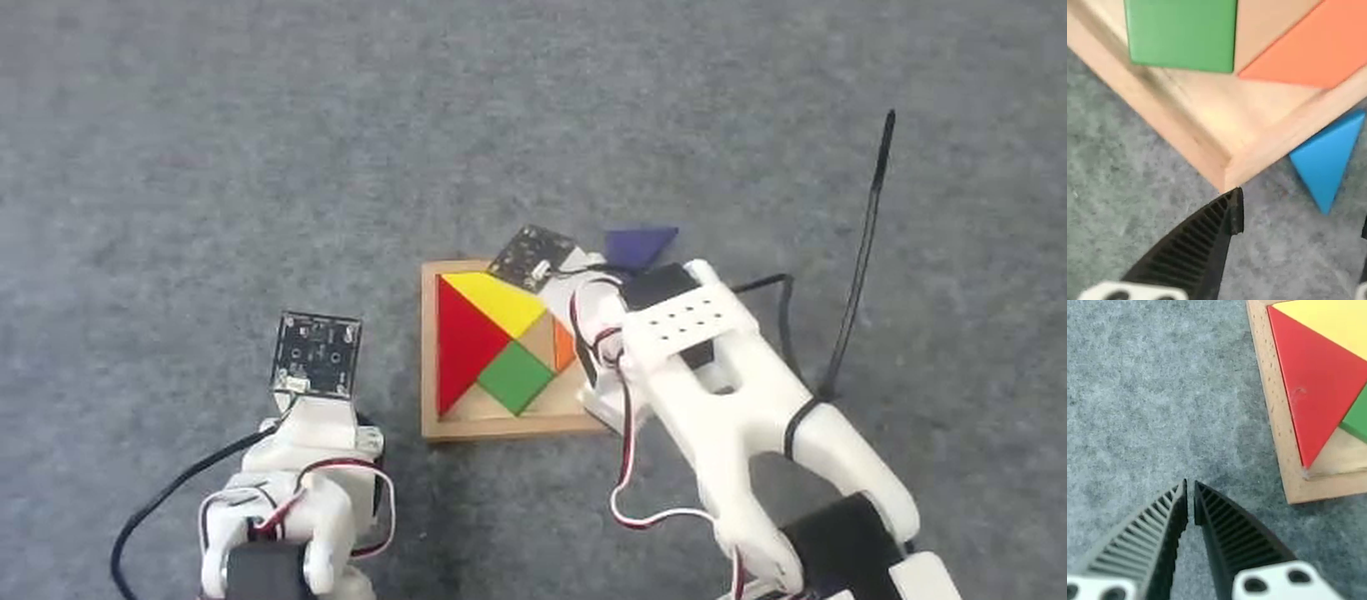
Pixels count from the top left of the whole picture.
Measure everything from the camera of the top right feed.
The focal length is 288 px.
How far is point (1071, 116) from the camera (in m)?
0.126
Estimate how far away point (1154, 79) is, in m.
0.115
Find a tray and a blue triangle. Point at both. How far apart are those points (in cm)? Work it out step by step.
Tray: at (1267, 136), depth ≈ 12.5 cm
Blue triangle: at (1327, 156), depth ≈ 12.5 cm
Difference across the image ≈ 2.7 cm
Depth difference = 12.5 − 12.5 = 0.0 cm
Total distance = √(difference across the image² + depth difference²) = √(2.7² + 0.0²) = 2.7 cm
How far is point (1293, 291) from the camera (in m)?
0.173
